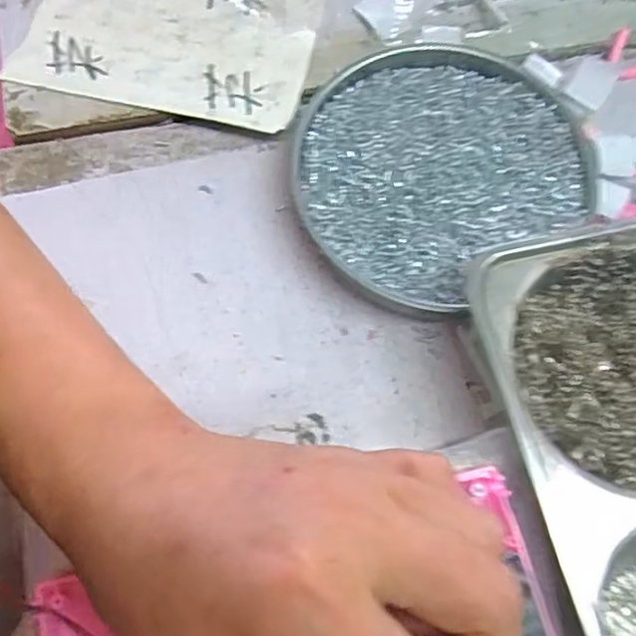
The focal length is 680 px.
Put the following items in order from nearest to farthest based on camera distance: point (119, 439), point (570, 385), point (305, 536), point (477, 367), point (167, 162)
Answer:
point (305, 536) → point (119, 439) → point (570, 385) → point (477, 367) → point (167, 162)

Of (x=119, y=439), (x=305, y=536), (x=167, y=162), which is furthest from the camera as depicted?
(x=167, y=162)

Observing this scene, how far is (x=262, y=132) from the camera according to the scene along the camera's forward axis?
0.330 m

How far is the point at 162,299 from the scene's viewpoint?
12.07 inches

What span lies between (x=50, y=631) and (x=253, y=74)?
0.261 meters

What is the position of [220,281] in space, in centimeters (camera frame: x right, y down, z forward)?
(-4.5, -1.7, 31.3)

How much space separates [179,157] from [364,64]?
0.332 ft

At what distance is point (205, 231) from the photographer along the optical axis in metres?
0.322

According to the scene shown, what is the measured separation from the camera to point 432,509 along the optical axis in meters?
0.189

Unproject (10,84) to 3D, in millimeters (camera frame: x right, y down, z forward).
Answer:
(-152, -115, 334)

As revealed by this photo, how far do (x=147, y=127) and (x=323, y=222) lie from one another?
106 mm

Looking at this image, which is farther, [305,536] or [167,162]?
[167,162]

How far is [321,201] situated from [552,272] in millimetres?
107

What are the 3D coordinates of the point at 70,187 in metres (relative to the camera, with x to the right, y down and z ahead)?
(-0.119, -0.063, 0.326)

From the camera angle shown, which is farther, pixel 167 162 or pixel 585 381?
pixel 167 162

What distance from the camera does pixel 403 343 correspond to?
306 millimetres

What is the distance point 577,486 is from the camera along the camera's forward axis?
250 mm

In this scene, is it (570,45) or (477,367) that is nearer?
(477,367)

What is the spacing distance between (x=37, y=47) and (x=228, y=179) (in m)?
0.121

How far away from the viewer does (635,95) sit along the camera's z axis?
35.5 centimetres

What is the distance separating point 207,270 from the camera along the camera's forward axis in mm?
313

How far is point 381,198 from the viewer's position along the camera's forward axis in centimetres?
31.9

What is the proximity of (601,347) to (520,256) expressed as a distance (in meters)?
0.048
